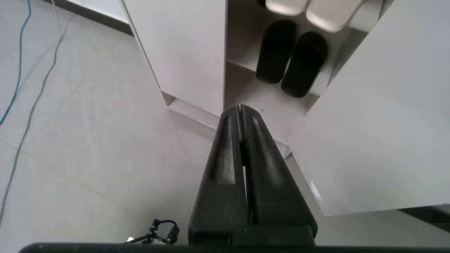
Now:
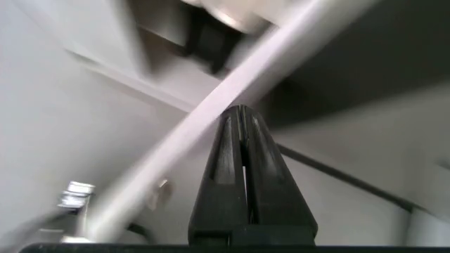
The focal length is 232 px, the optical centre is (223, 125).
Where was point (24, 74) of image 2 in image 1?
[118, 110]
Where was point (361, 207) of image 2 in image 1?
out of view
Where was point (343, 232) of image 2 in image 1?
out of view
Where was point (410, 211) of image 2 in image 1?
out of view
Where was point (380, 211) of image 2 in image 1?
out of view
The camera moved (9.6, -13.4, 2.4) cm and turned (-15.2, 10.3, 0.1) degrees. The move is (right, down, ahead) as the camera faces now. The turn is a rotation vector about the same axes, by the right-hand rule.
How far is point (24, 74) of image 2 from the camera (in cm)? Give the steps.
Same point in image 1: (118, 110)
Lens distortion: small
Corrected for the turn = (118, 110) rotated by (15.2, -10.3, -0.1) degrees = (54, 40)
Shift in y = 40 - 74 = -34 px
Pixels from centre = 40 - 125 = -85 px
Depth = (focal length × move down - pixels from centre × move ahead) / shift = (232 × (-13.4) - (-85) × 2.4) / (-34) = (-3108.8 - (-204)) / (-34) = -2904.8 / (-34) = 85.4 cm
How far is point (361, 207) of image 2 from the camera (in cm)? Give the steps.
Same point in image 1: out of view, so can't triangulate
Depth ≈ 102.0 cm
